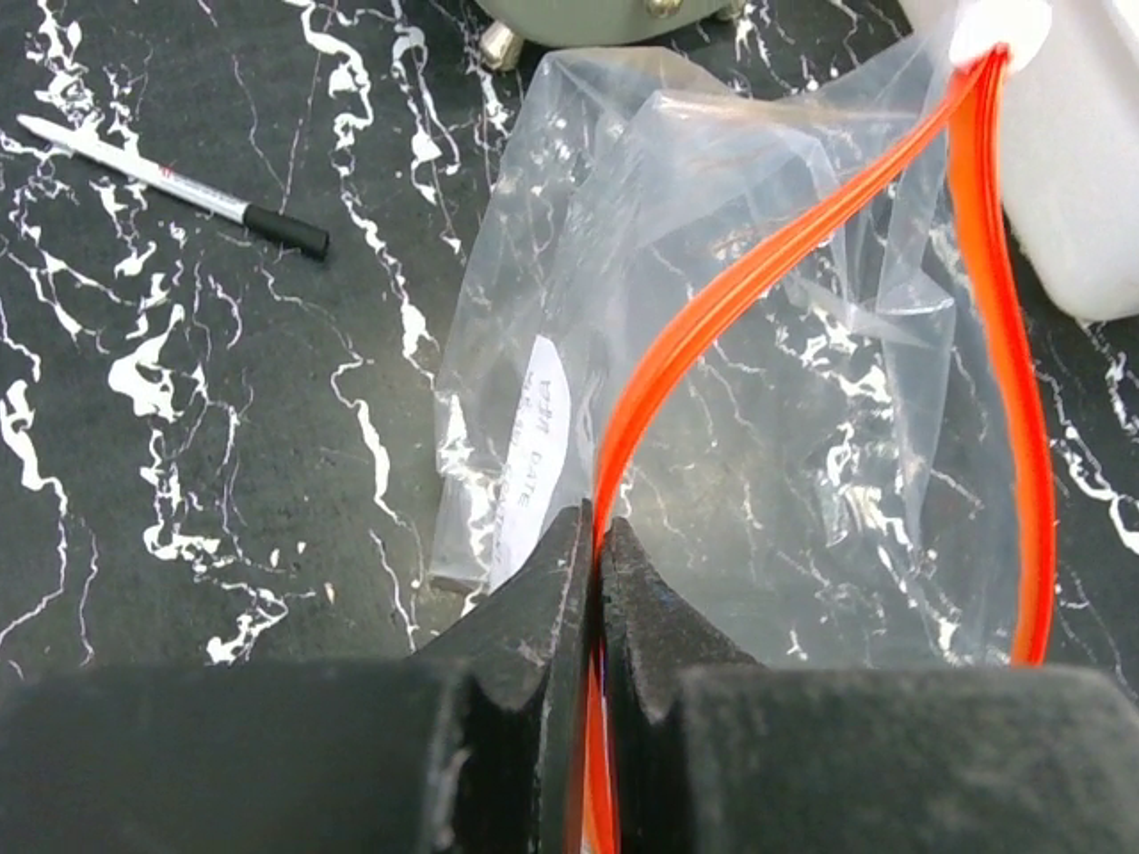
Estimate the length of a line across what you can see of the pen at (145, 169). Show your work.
Real span ≈ 16.5 cm
Edges: (20, 116), (326, 247)
Apparent span = √((326 - 20)² + (247 - 116)²) = 333 px
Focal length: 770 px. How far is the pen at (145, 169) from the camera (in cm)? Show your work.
Distance = focal length · real span / apparent span = 770 · 16.5 / 333 = 38.2 cm
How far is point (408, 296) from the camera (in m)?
0.39
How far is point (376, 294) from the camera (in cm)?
38.6
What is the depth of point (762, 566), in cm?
37.7
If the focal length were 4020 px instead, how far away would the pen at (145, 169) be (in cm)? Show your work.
Distance = focal length · real span / apparent span = 4020 · 16.5 / 333 = 199.2 cm
